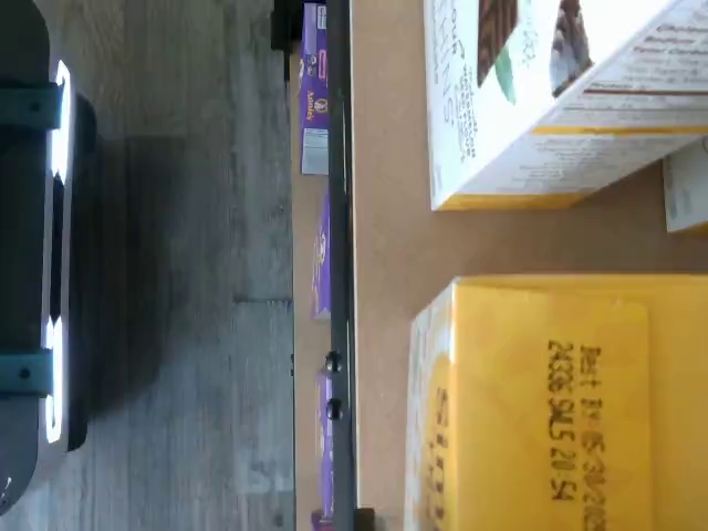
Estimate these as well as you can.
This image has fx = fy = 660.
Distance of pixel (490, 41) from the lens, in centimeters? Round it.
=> 18cm
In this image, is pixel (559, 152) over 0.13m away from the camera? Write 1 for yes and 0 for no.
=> 1
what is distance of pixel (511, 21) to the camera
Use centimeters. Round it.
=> 16cm
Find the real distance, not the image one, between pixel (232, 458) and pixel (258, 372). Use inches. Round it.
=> 5in
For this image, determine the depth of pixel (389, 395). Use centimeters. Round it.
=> 24cm
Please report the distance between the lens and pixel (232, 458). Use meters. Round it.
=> 0.95m
